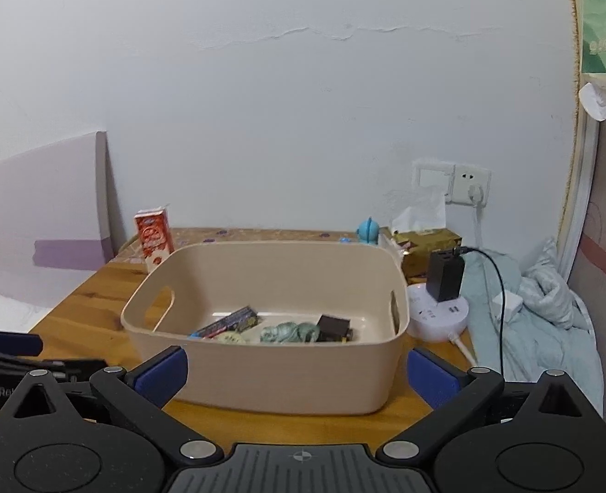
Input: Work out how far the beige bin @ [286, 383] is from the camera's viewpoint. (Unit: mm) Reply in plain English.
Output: That's 305 millimetres.
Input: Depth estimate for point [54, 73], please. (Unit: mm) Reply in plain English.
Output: Roughly 733 millimetres from the viewpoint.
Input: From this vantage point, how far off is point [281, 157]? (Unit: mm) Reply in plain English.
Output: Maybe 756 millimetres.
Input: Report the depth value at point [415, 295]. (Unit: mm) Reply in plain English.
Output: Maybe 497 millimetres.
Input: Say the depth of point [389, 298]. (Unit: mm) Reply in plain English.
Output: It's about 416 millimetres away.
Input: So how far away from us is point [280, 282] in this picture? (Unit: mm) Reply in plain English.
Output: Its depth is about 487 millimetres.
